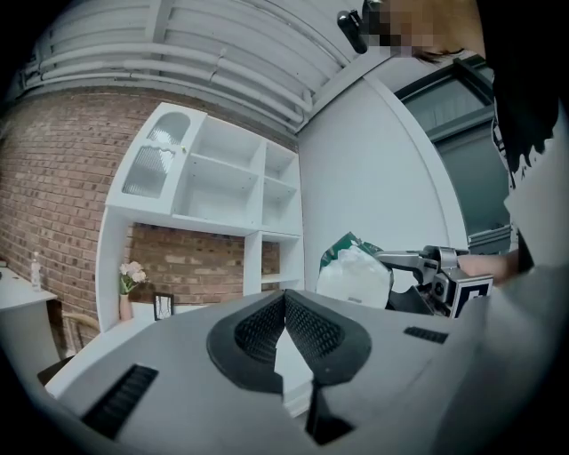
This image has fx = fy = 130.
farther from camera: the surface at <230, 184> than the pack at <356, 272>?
yes
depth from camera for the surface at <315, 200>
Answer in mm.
about 1236 mm
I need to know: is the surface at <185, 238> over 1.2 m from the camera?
no
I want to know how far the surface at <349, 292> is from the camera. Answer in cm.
about 14.0 cm
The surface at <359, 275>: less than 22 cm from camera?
yes
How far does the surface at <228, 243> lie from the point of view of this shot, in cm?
about 86.3 cm
